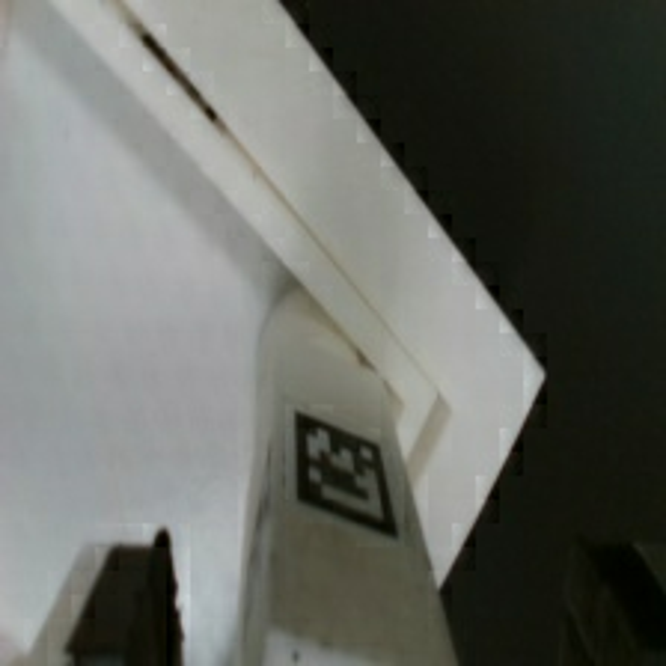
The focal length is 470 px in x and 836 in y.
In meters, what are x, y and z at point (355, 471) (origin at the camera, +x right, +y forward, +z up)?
(0.004, 0.095, -0.016)

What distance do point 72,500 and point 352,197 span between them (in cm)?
10.8

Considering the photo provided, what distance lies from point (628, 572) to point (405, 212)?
0.066m

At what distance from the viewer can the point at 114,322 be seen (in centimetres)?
14.3

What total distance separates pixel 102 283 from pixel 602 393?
17.1 cm

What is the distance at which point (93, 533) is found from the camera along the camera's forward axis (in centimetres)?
15.6

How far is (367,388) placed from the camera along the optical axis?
0.121 meters

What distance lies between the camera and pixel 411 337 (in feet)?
0.418

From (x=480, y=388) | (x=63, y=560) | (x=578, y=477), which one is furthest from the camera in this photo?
(x=578, y=477)

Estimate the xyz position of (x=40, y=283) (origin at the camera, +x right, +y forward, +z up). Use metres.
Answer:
(-0.087, 0.137, 0.007)

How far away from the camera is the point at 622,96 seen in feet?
0.495

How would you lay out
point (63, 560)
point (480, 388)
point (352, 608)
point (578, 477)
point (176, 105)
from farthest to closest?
point (578, 477)
point (63, 560)
point (480, 388)
point (176, 105)
point (352, 608)

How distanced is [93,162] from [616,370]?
0.582ft

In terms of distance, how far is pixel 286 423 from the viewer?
9.8 cm

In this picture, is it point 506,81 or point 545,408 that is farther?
point 545,408

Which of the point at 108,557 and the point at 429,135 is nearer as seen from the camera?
the point at 108,557

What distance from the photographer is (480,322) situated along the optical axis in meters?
0.129

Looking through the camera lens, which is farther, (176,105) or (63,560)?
(63,560)

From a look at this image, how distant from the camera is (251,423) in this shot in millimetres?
155

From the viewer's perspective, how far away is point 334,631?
0.067 m

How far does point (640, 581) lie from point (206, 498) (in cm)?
12.5

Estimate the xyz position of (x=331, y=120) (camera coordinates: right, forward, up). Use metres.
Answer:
(-0.002, 0.113, 0.028)

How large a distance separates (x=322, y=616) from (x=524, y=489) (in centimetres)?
13.1
